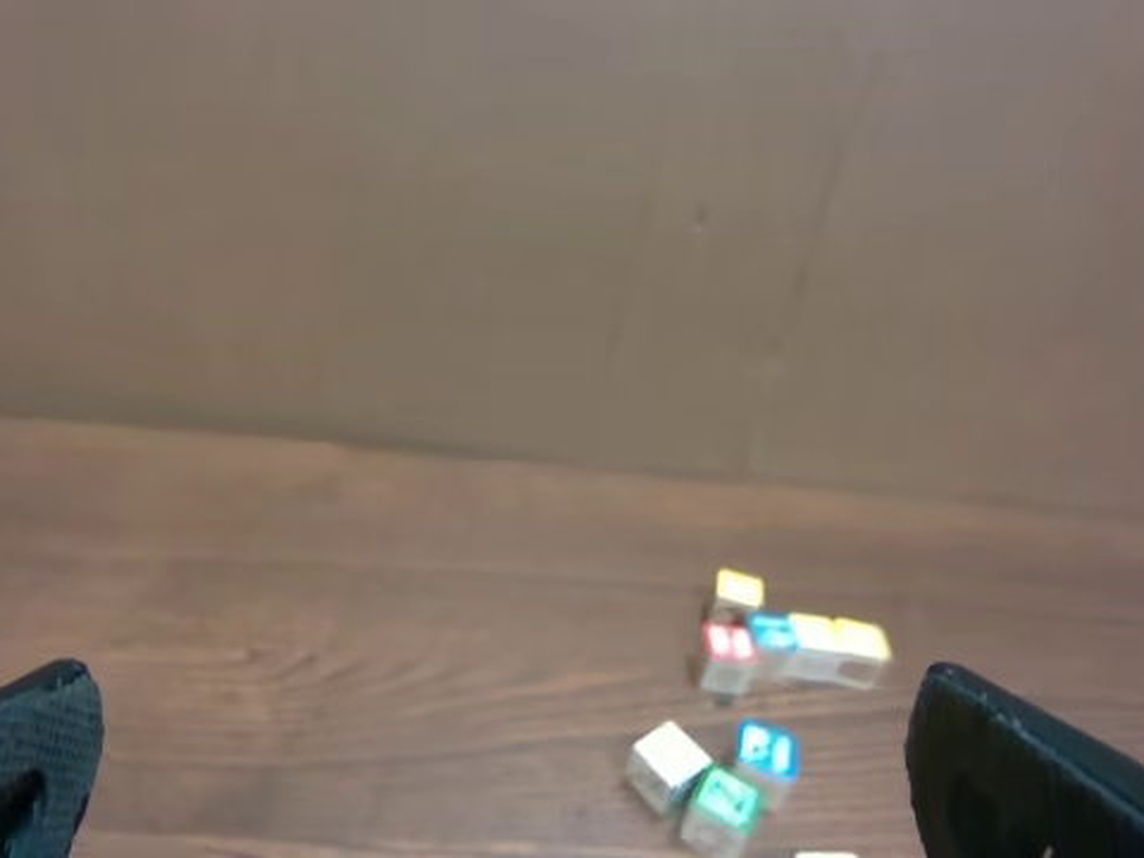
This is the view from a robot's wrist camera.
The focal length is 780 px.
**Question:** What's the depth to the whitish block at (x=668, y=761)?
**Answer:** 16.0 inches

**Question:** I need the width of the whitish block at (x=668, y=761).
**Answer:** 1.6 inches

